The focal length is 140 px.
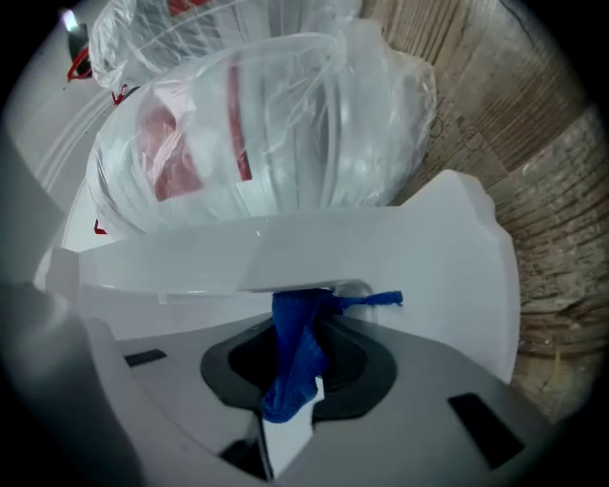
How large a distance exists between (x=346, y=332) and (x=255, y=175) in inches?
4.96

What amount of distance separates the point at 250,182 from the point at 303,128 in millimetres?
58

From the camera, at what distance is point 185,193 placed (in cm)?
10.2

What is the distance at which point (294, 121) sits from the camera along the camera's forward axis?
82 mm

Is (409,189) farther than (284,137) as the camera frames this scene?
Yes

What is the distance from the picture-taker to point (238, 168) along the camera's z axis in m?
0.100

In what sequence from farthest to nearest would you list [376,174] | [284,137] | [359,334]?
[376,174], [284,137], [359,334]

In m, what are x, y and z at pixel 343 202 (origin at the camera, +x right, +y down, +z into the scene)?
(0.039, -0.039, 0.140)

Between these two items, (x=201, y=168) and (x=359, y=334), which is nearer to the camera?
(x=359, y=334)

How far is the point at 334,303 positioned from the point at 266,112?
5.60 inches

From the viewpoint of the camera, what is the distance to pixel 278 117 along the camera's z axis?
79mm

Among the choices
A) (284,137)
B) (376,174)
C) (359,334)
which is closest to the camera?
(359,334)

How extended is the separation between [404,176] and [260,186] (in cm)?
13.8

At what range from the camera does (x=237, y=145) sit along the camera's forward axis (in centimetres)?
8.7

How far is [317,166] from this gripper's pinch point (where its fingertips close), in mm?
114

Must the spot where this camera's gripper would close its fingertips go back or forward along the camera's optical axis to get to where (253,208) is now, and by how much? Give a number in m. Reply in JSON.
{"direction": "forward", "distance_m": 0.025}

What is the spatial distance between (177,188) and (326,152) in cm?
13.1

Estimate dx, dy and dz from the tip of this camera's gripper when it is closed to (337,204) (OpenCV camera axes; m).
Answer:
(0.039, -0.090, 0.034)

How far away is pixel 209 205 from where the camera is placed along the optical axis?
0.387 feet

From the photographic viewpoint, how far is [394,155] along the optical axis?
0.103m

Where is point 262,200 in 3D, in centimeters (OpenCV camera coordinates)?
(-4.0, -3.7, 12.6)

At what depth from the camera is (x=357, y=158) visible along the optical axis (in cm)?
10.6

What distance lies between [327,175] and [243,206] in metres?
0.082

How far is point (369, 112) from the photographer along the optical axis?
0.259 ft

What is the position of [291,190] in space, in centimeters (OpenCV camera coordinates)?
(-1.2, -4.4, 12.3)

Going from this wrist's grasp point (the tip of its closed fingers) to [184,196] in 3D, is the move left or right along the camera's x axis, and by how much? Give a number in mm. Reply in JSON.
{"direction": "left", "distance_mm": 102}

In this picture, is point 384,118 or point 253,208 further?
point 253,208
